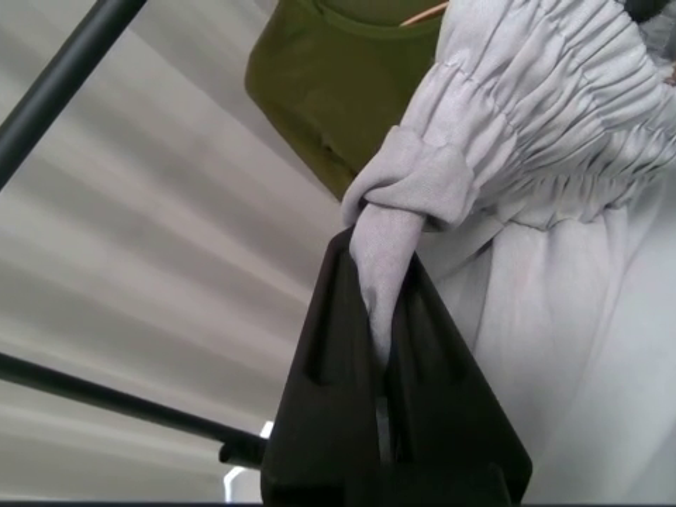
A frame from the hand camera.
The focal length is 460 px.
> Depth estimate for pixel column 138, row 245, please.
105.5 cm
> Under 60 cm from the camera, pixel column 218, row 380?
nope
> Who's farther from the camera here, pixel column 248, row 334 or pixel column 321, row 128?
pixel column 248, row 334
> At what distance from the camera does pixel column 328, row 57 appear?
50.8 cm
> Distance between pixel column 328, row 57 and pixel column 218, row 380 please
107.0 cm
